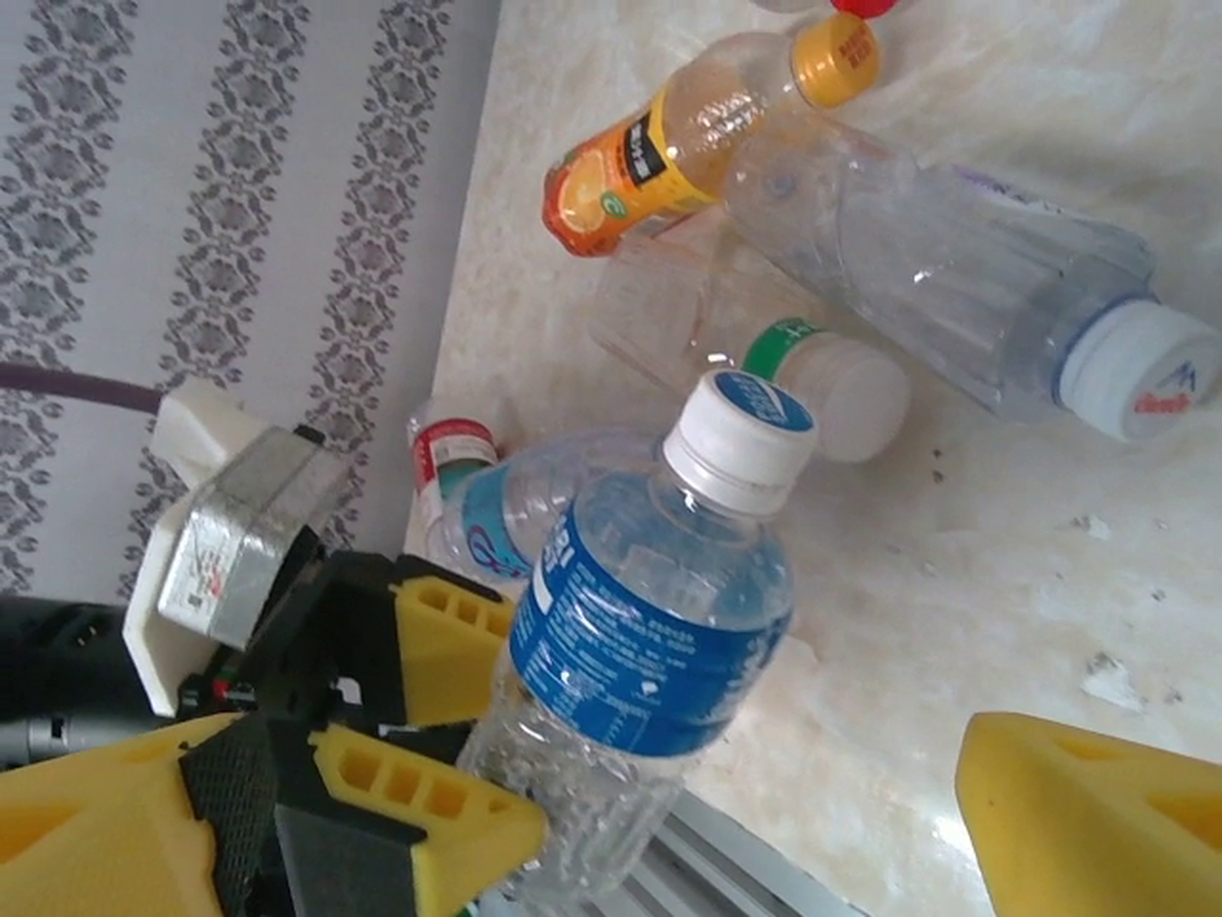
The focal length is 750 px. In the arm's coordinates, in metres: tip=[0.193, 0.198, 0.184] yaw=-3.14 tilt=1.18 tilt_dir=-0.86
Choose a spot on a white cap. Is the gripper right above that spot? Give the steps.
White cap: at (739, 444)
Spot straight below the gripper: (1219, 732)
Gap right in the image ≈ -0.029 m
Gap up in the image ≈ 0.060 m
Image right, in the arm's axes = (cos(yaw), sin(yaw)) = (cos(-3.14), sin(-3.14)) = (-1.000, -0.002)
Image up, in the arm's axes = (-sin(yaw), cos(yaw)) = (0.002, -1.000)
Move = gap right · image right + gap up · image up = -0.029 · (-1.000, -0.002) + 0.060 · (0.002, -1.000) = (0.029, -0.060) m
Target = tip + move = (0.193, 0.198) + (0.029, -0.060) = (0.222, 0.138) m
Distance to move = √(0.029² + (-0.060)²) = 0.067 m
Lined up (within 0.02 m)? 0.067 ≥ 0.02, so no
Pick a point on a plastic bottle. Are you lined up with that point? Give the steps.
Plastic bottle: at (655, 606)
Spot straight below the gripper: (1219, 732)
Gap right in the image ≈ -0.052 m
Gap up in the image ≈ 0.028 m
Image right, in the arm's axes = (cos(yaw), sin(yaw)) = (cos(-3.14), sin(-3.14)) = (-1.000, -0.002)
Image up, in the arm's axes = (-sin(yaw), cos(yaw)) = (0.002, -1.000)
Move = gap right · image right + gap up · image up = -0.052 · (-1.000, -0.002) + 0.028 · (0.002, -1.000) = (0.052, -0.028) m
Target = tip + move = (0.193, 0.198) + (0.052, -0.028) = (0.245, 0.170) m
Distance to move = √(0.052² + (-0.028)²) = 0.059 m
Lined up (within 0.02 m)? 0.059 ≥ 0.02, so no
